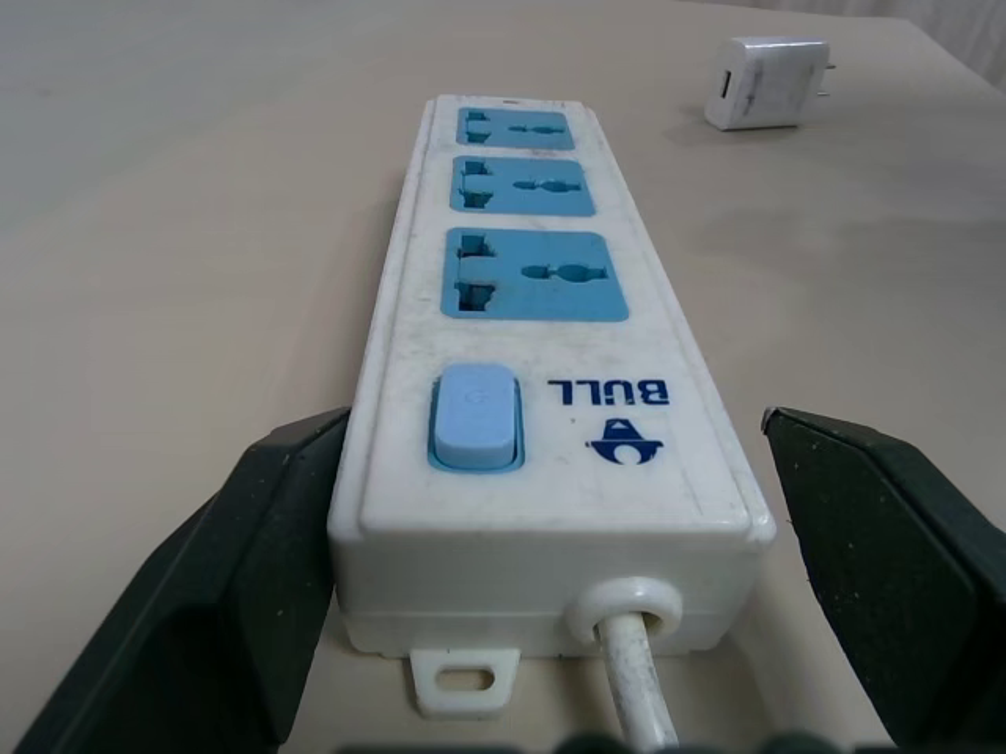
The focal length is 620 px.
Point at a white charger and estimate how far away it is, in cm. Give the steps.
Pixel: (769, 84)
Opposite edges: (714, 84), (821, 84)
Apparent size = 821 − 714 = 107 px
True size ≈ 5.0 cm
Depth = focal length × true size / apparent size = 620 × 5.0 / 107 = 29.0 cm
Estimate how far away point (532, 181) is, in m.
0.15
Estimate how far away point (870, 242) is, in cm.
21.9
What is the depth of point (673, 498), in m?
0.08
